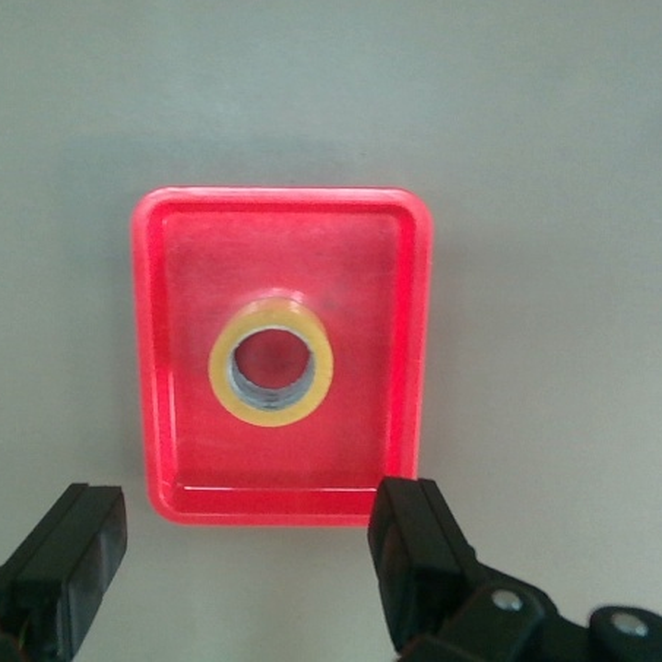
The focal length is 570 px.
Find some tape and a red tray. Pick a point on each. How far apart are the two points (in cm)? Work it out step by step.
Tape: pixel (271, 406), depth ≈ 53.2 cm
Red tray: pixel (282, 297), depth ≈ 54.7 cm
Gap across the image ≈ 10.4 cm
Depth gap = 54.7 − 53.2 = 1.5 cm
Straight-line distance = √(gap across the image² + depth gap²) = √(10.4² + 1.5²) = 10.5 cm
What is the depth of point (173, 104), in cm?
50.6
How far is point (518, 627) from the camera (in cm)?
12.3
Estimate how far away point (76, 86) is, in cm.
50.2
